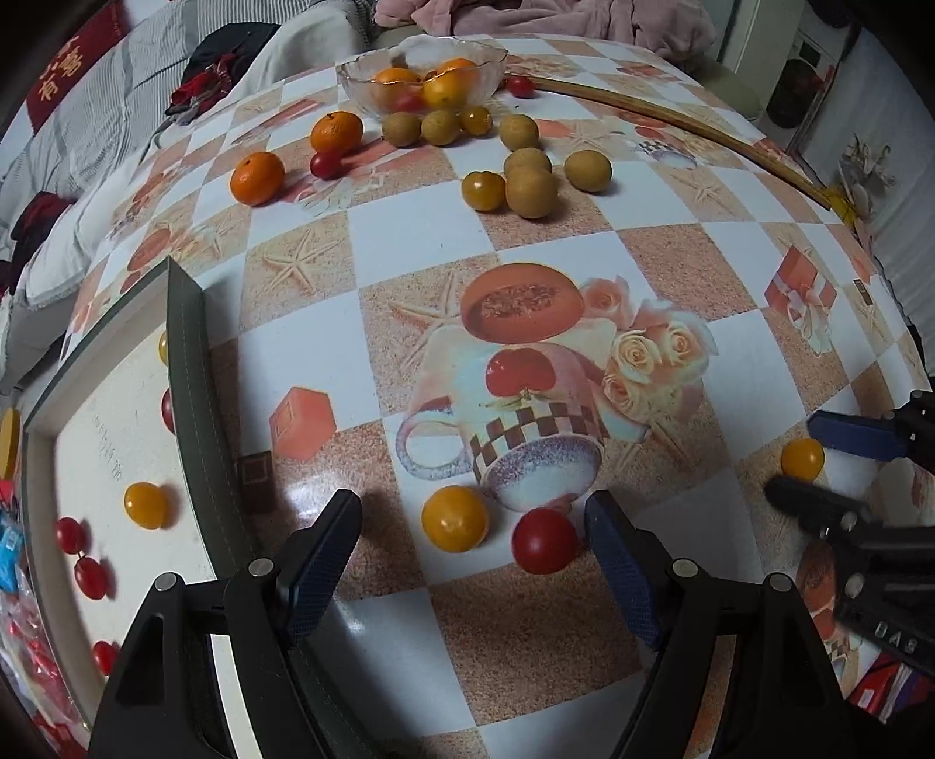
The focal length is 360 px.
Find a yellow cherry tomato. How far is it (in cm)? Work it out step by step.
Location: (453, 518)
Edge pixels: (424, 533), (486, 506)
Size in pixels = √((486 − 424)² + (533 − 506)²) = 68 px
Physical size ≈ 2.1 cm
Distance from the camera = focal length × physical size ÷ size in pixels = 360 × 2.1 ÷ 68 = 11.1 cm
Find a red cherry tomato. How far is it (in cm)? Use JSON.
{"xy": [543, 539], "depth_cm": 10.1}
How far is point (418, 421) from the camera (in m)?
0.13
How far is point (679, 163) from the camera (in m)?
0.19
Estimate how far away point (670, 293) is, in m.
0.15
